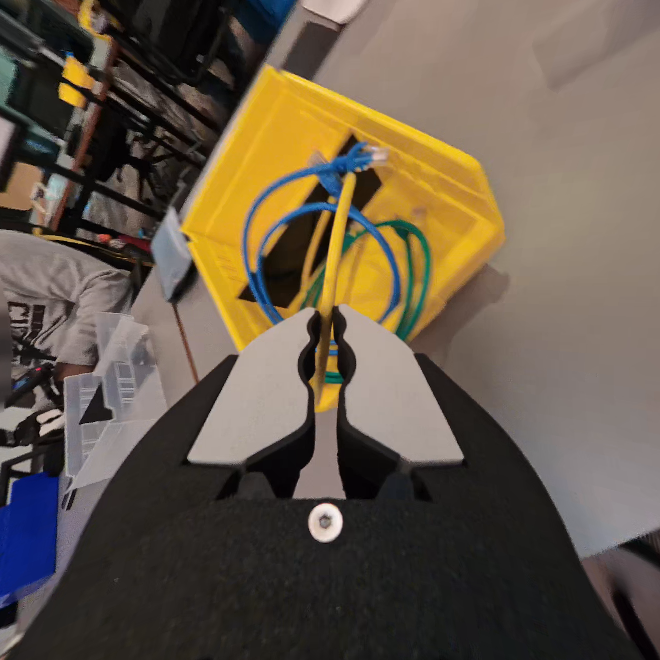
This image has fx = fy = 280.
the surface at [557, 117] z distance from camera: 22 centimeters
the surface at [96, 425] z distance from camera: 62 centimeters
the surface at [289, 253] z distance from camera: 30 centimeters
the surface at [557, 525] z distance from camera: 5 centimeters
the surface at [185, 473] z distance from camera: 6 centimeters
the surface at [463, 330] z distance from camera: 24 centimeters
